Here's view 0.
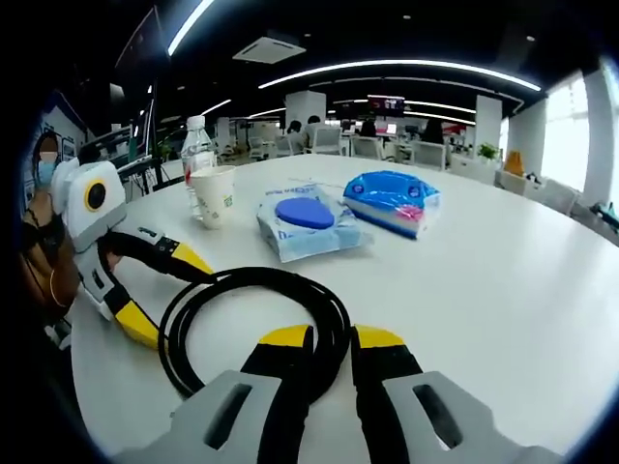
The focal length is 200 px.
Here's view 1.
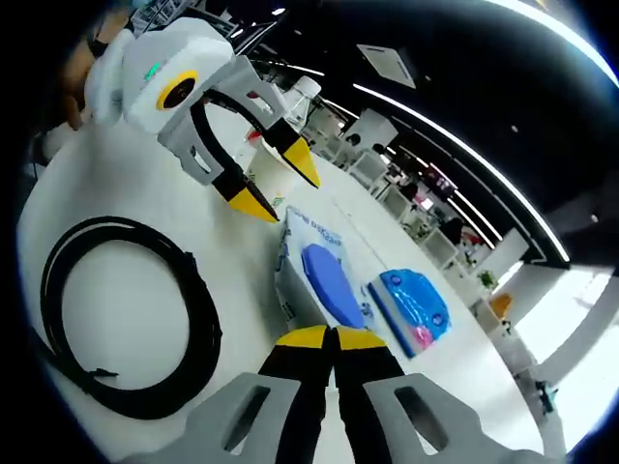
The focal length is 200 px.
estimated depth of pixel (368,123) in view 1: 444.8 cm
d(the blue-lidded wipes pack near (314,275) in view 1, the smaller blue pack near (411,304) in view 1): 17.2 cm
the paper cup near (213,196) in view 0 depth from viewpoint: 24.7 cm
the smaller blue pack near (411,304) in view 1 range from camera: 25.9 cm
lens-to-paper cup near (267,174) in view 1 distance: 21.1 cm
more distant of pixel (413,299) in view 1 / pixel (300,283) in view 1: pixel (413,299) in view 1
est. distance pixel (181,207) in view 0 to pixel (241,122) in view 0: 546.4 cm
